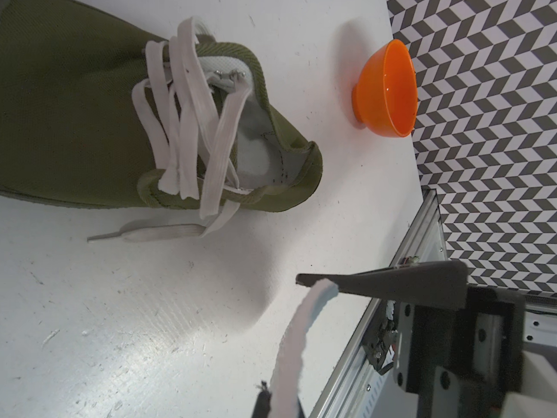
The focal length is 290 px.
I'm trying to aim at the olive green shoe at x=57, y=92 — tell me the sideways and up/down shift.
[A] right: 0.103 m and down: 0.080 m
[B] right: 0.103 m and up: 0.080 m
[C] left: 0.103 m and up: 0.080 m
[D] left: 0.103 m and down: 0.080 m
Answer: C
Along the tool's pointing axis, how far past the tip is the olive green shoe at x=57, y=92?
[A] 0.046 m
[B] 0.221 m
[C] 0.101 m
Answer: C
